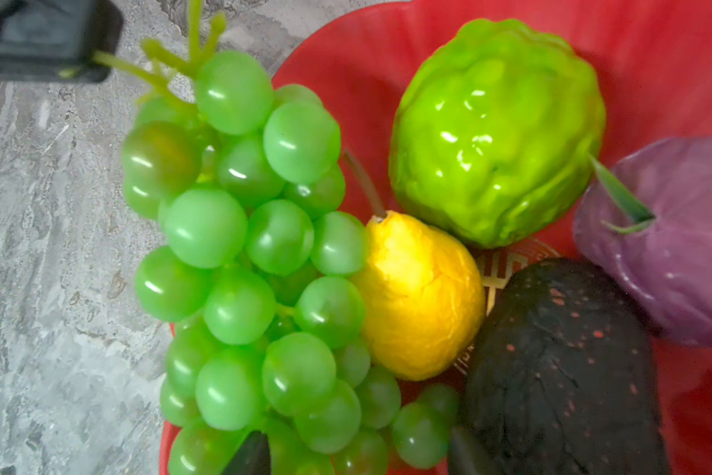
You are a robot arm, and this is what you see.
Sweeping the gripper from the image's right edge toward its left edge, which object does it meet first, the yellow lemon or the dark avocado?
A) the yellow lemon
B) the dark avocado
B)
Someone meant to say 'the left one' of the yellow lemon and the dark avocado, as the camera sees them, but said 'the right one' by mistake. Which did they intend, the yellow lemon or the dark avocado?
A) the dark avocado
B) the yellow lemon
B)
If the robot grabbed at the view's centre and missed the bumpy lime-green ball, on which side of the bumpy lime-green ball did that attempt land, right or left?
A) right
B) left
B)
